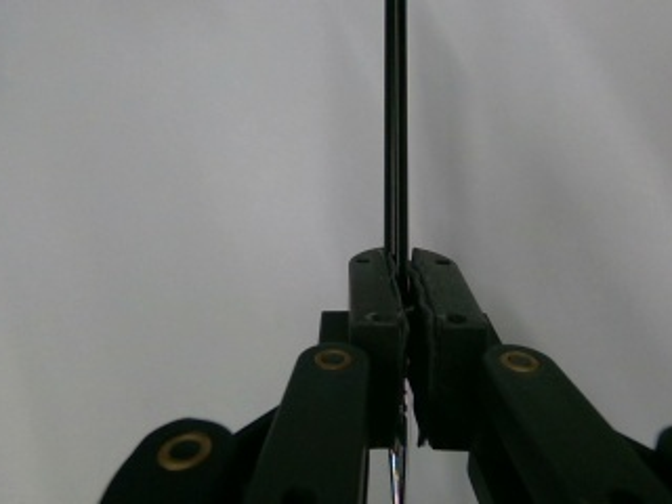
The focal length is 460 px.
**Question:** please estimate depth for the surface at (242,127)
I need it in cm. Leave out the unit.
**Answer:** 16.2

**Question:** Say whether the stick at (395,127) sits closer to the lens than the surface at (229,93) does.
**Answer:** yes

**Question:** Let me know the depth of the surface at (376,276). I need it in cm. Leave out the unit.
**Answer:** 8.8

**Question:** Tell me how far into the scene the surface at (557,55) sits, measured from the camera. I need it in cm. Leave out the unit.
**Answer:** 15.4

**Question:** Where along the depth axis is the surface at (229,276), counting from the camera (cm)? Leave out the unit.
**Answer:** 14.9

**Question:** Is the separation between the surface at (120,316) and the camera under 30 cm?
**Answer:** yes

